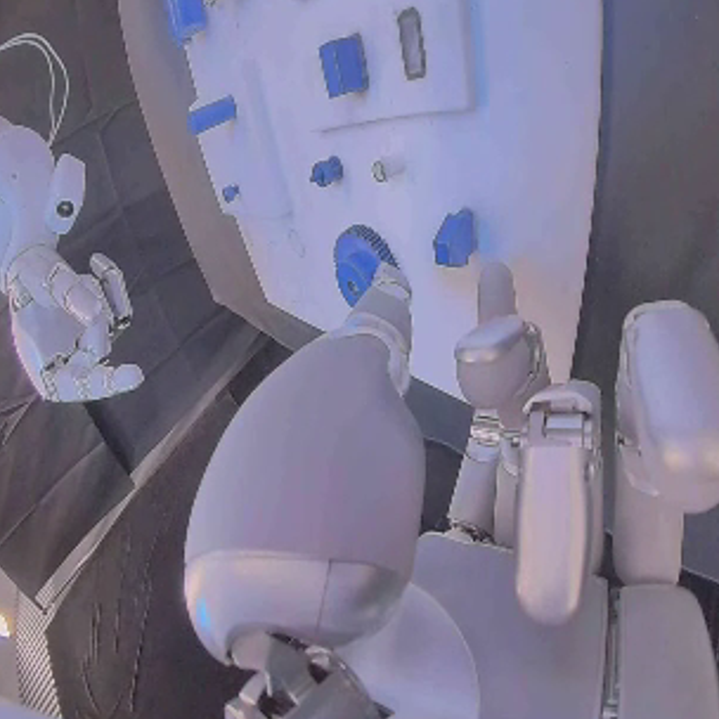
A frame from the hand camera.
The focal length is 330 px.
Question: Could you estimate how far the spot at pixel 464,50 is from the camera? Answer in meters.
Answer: 0.101

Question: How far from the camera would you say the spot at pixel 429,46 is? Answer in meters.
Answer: 0.110

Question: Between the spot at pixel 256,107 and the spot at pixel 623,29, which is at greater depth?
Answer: spot at pixel 256,107

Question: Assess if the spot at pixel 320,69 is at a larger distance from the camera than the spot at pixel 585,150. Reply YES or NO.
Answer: YES

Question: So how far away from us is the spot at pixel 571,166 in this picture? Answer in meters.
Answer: 0.099

